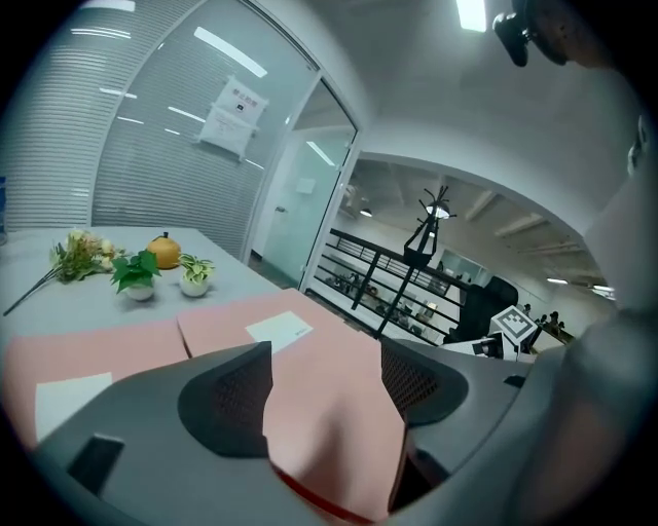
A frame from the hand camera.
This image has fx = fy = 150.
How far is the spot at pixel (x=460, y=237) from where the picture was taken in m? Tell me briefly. Estimated at 4.08 m.
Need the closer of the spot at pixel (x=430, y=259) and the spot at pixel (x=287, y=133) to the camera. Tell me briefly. Going with the spot at pixel (x=287, y=133).
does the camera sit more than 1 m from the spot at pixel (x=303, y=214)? Yes.
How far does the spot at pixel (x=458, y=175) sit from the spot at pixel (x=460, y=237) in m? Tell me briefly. approx 3.92 m
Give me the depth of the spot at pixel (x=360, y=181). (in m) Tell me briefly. 4.45 m, roughly.
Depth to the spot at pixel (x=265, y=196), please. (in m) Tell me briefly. About 1.17 m.
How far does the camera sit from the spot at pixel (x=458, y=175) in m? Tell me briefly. 1.32 m or so.
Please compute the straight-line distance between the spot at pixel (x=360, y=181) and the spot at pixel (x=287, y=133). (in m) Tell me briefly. Best guess: 4.01 m.
